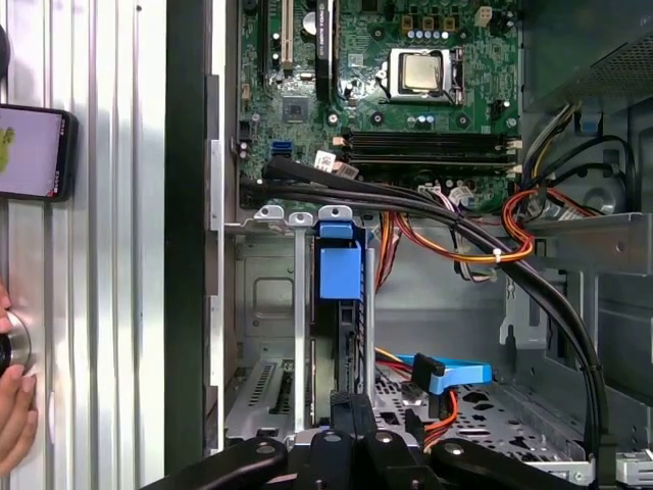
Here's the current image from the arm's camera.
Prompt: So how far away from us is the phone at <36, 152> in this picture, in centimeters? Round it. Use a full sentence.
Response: The phone at <36, 152> is at a depth of 34 cm.

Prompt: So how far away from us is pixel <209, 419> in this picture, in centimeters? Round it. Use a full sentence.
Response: Pixel <209, 419> is at a depth of 20 cm.

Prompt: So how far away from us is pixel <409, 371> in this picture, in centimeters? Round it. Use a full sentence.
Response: Pixel <409, 371> is at a depth of 25 cm.

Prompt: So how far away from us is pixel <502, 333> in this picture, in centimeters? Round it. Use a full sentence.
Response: Pixel <502, 333> is at a depth of 31 cm.

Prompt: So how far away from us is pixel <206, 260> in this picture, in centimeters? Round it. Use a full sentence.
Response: Pixel <206, 260> is at a depth of 19 cm.

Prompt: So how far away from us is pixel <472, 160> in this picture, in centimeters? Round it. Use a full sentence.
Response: Pixel <472, 160> is at a depth of 34 cm.

